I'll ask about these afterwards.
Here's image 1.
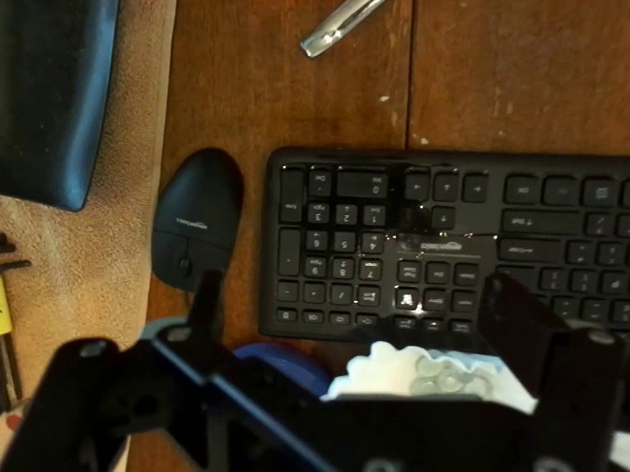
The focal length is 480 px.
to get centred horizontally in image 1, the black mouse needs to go right.
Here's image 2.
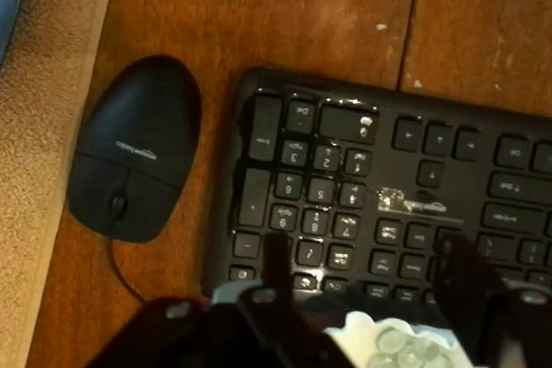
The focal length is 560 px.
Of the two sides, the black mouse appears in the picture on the left.
